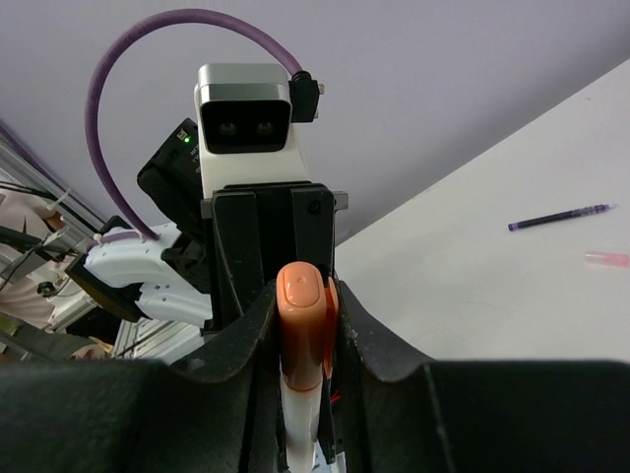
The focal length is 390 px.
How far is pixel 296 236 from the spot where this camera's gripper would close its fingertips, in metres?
0.045

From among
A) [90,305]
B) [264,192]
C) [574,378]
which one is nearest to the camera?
[574,378]

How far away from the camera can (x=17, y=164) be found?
0.573 metres

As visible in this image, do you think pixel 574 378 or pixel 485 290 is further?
pixel 485 290

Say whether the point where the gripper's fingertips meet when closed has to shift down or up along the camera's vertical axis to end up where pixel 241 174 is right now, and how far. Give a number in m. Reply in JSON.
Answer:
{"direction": "up", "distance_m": 0.054}

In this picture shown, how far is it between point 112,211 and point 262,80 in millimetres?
579

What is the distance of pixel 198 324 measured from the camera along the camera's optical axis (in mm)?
487

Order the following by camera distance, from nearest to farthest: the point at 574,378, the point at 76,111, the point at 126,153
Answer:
the point at 574,378 < the point at 76,111 < the point at 126,153

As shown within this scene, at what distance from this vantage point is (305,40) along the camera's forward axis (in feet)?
1.908

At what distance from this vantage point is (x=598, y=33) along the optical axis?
0.657 metres

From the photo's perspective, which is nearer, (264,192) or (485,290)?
(264,192)

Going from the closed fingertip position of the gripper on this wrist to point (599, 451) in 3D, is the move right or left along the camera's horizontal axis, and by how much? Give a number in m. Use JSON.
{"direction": "right", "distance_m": 0.025}

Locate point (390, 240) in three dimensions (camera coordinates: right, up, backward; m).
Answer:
(0.130, -0.006, -0.652)

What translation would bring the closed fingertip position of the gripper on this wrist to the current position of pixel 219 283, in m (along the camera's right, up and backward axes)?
(-0.047, -0.003, -0.053)

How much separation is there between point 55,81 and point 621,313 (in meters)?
0.761

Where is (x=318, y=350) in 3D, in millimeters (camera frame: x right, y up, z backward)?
(2, -34, -115)

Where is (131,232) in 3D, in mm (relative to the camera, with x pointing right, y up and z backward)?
(-201, 6, -424)

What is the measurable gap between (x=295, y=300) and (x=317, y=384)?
0.039 m

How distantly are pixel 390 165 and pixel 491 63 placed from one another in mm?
238

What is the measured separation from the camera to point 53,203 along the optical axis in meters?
0.603

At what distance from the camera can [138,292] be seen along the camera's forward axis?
49.1 centimetres

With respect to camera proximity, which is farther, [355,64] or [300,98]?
[355,64]

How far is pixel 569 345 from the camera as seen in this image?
0.396 metres

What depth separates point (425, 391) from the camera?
0.139 ft

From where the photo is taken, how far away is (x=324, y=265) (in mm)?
191

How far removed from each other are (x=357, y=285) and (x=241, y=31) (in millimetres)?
472

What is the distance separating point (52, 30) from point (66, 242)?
0.330 metres
